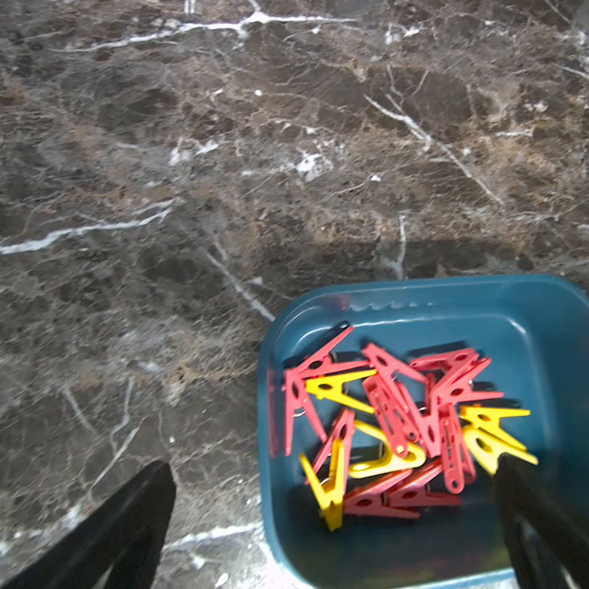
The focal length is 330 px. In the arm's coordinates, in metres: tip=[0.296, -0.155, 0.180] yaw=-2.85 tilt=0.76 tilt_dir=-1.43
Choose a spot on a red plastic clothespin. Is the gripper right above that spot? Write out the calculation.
Red plastic clothespin: at (343, 428)
Going straight down, the gripper lands at: (300, 419)
Gap right in the picture ≈ 0.033 m
Gap up in the picture ≈ -0.006 m
Picture right, in the arm's axes = (cos(yaw), sin(yaw)) = (cos(-2.85), sin(-2.85)) = (-0.958, -0.287)
Picture up, in the arm's axes = (-sin(yaw), cos(yaw)) = (0.287, -0.958)
Move = gap right · picture right + gap up · picture up = 0.033 · (-0.958, -0.287) + (-0.006) · (0.287, -0.958) = (-0.033, -0.004) m
New position = tip + move = (0.296, -0.155) + (-0.033, -0.004) = (0.263, -0.159) m
Distance to move = √((-0.033)² + (-0.004)²) = 0.033 m
Lined up (within 0.02 m)? 0.033 ≥ 0.02, so no
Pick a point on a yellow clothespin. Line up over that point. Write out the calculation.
Yellow clothespin: at (388, 463)
Going straight down, the gripper lands at: (300, 419)
Gap right in the picture ≈ 0.065 m
Gap up in the picture ≈ -0.029 m
Picture right, in the arm's axes = (cos(yaw), sin(yaw)) = (cos(-2.85), sin(-2.85)) = (-0.958, -0.287)
Picture up, in the arm's axes = (-sin(yaw), cos(yaw)) = (0.287, -0.958)
Move = gap right · picture right + gap up · picture up = 0.065 · (-0.958, -0.287) + (-0.029) · (0.287, -0.958) = (-0.071, 0.009) m
New position = tip + move = (0.296, -0.155) + (-0.071, 0.009) = (0.225, -0.146) m
Distance to move = √((-0.071)² + 0.009²) = 0.072 m
Already lined up (within 0.02 m)? 0.072 ≥ 0.02, so no
